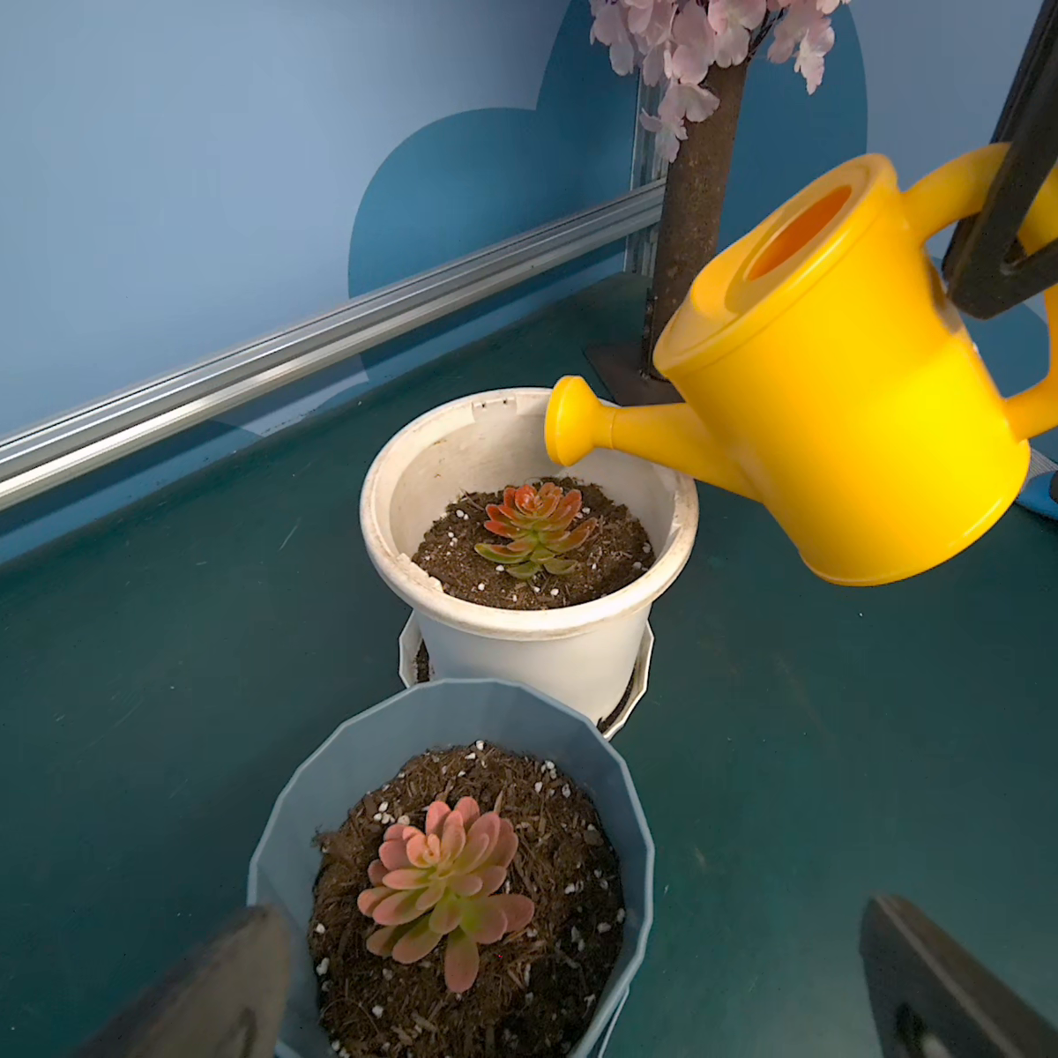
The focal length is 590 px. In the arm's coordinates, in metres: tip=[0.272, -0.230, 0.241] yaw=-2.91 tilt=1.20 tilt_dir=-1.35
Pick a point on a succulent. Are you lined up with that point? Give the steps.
Succulent: at (534, 531)
Where the gripper would land if lowered straight down: (562, 1054)
Gap right in the image ≈ -0.019 m
Gap up in the image ≈ 0.199 m
Image right, in the arm's axes = (cos(yaw), sin(yaw)) = (cos(-2.91), sin(-2.91)) = (-0.973, -0.230)
Image up, in the arm's axes = (-sin(yaw), cos(yaw)) = (0.230, -0.973)
Move = gap right * image right + gap up * image up = -0.019 * (-0.973, -0.230) + 0.199 * (0.230, -0.973) = (0.064, -0.189) m
Target = tip + move = (0.272, -0.230) + (0.064, -0.189) = (0.336, -0.419) m
Length of the move = sqrt(0.064^2 + (-0.189)^2) = 0.200 m
Lined up (within 0.02 m)? 0.200 >= 0.02, so no
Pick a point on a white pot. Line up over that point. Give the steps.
White pot: at (530, 651)
Where the gripper would land if lowered straight down: (562, 1054)
Gap right in the image ≈ -0.017 m
Gap up in the image ≈ 0.122 m
Image right, in the arm's axes = (cos(yaw), sin(yaw)) = (cos(-2.91), sin(-2.91)) = (-0.973, -0.230)
Image up, in the arm's axes = (-sin(yaw), cos(yaw)) = (0.230, -0.973)
Move = gap right * image right + gap up * image up = -0.017 * (-0.973, -0.230) + 0.122 * (0.230, -0.973) = (0.045, -0.115) m
Target = tip + move = (0.272, -0.230) + (0.045, -0.115) = (0.317, -0.345) m
Length of the move = sqrt(0.045^2 + (-0.115)^2) = 0.123 m
Lined up already (within 0.02 m)? 0.123 >= 0.02, so no
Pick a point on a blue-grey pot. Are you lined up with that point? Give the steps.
Blue-grey pot: at (289, 826)
Where the gripper would land if lowered straight down: (562, 1054)
Gap right in the image ≈ -0.102 m
Gap up in the image ≈ 0.053 m
Image right, in the arm's axes = (cos(yaw), sin(yaw)) = (cos(-2.91), sin(-2.91)) = (-0.973, -0.230)
Image up, in the arm's axes = (-sin(yaw), cos(yaw)) = (0.230, -0.973)
Move = gap right * image right + gap up * image up = -0.102 * (-0.973, -0.230) + 0.053 * (0.230, -0.973) = (0.111, -0.028) m
Target = tip + move = (0.272, -0.230) + (0.111, -0.028) = (0.383, -0.258) m
Length of the move = sqrt(0.111^2 + (-0.028)^2) = 0.114 m
Lined up (within 0.02 m)? 0.114 >= 0.02, so no
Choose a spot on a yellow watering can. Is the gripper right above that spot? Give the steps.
Yellow watering can: at (859, 395)
Where the gripper would land if lowered straight down: (562, 1054)
Gap right in the image ≈ 0.094 m
Gap up in the image ≈ 0.144 m
Image right, in the arm's axes = (cos(yaw), sin(yaw)) = (cos(-2.91), sin(-2.91)) = (-0.973, -0.230)
Image up, in the arm's axes = (-sin(yaw), cos(yaw)) = (0.230, -0.973)
Move = gap right * image right + gap up * image up = 0.094 * (-0.973, -0.230) + 0.144 * (0.230, -0.973) = (-0.058, -0.162) m
Target = tip + move = (0.272, -0.230) + (-0.058, -0.162) = (0.214, -0.392) m
Length of the move = sqrt((-0.058)^2 + (-0.162)^2) = 0.172 m
Lined up (within 0.02 m)? 0.172 >= 0.02, so no
